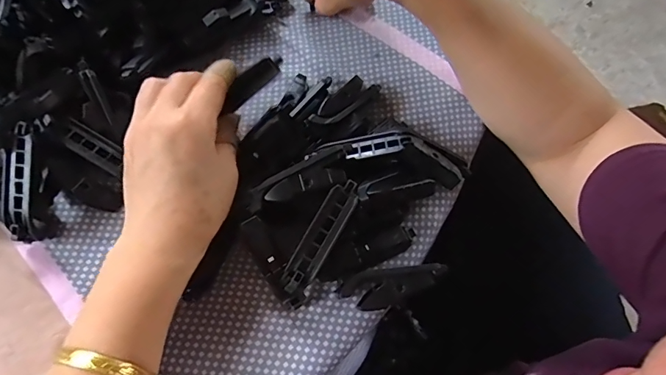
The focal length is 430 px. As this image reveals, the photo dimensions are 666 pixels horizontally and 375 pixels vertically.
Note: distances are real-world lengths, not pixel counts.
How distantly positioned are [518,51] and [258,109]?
19.1 cm

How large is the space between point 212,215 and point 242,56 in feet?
0.522

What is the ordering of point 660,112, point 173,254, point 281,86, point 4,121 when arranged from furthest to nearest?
point 660,112 → point 281,86 → point 4,121 → point 173,254

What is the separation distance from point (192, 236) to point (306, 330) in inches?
3.76

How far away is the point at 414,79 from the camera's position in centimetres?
34.7

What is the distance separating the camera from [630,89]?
1381mm

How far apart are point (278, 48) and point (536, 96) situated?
201 millimetres

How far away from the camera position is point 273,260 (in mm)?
265

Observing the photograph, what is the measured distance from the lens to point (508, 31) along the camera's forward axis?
28.1 centimetres

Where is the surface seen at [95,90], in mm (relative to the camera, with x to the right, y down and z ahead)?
(-158, -64, 285)

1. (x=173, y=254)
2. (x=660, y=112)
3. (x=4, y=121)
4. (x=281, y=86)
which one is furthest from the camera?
(x=660, y=112)

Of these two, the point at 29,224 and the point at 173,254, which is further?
the point at 29,224

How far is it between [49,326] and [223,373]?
0.113 meters

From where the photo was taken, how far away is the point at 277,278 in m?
0.266

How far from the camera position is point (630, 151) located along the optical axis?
0.288 metres

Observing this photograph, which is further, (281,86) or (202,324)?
(281,86)

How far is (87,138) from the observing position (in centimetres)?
28.6

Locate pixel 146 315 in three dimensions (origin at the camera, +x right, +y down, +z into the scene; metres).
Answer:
(-0.100, 0.068, 0.229)

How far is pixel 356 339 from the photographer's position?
0.278 m

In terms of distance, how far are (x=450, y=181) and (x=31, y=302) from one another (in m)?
0.283

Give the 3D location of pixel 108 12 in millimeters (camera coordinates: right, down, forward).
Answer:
(-159, -124, 303)

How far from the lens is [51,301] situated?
27.1 cm
